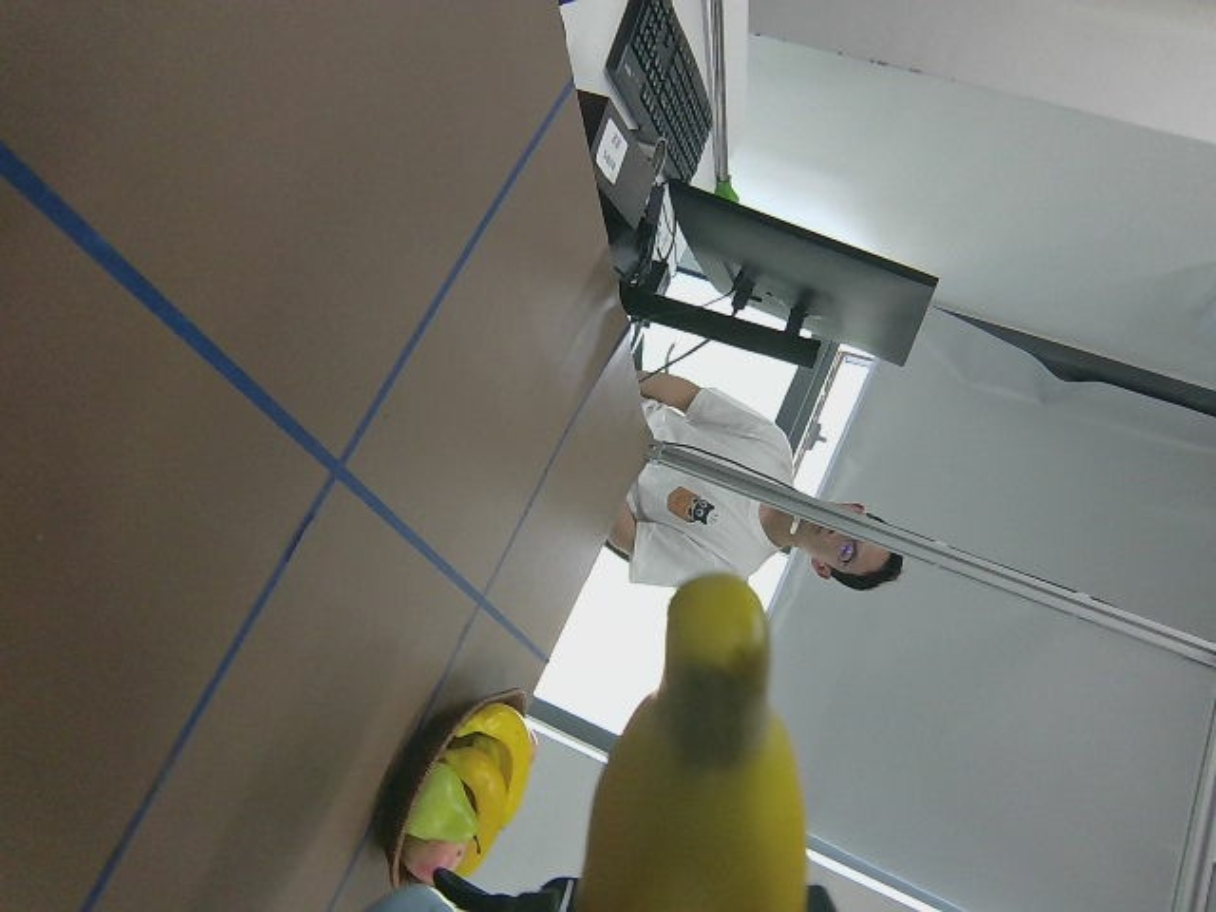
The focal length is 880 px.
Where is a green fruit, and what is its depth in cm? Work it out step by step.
Location: (441, 816)
Edge pixels: (418, 794), (477, 820)
Size in the image = √((477 - 418)² + (820 - 794)²) = 64 px
Real size ≈ 7.3 cm
Depth = focal length × real size / size in the image = 880 × 7.3 / 64 = 100.4 cm
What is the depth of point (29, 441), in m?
0.404
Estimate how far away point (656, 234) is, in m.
1.309
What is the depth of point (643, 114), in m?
1.184
